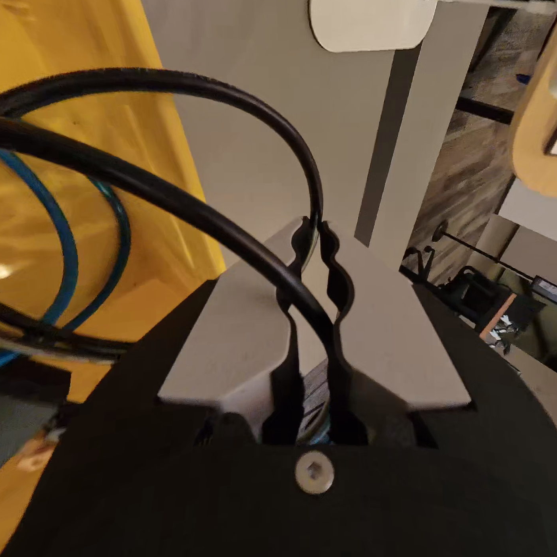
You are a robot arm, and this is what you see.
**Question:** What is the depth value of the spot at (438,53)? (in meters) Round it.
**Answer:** The depth is 0.33m.

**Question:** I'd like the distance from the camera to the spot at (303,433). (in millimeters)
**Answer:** Depth: 154mm.

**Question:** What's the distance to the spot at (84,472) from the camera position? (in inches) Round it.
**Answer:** I'd say 2in.

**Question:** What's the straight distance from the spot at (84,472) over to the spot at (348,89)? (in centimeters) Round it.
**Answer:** 31cm or so.

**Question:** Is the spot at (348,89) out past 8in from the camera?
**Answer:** yep

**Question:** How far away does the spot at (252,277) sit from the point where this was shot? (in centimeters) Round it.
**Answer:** The camera is 10cm from the spot at (252,277).

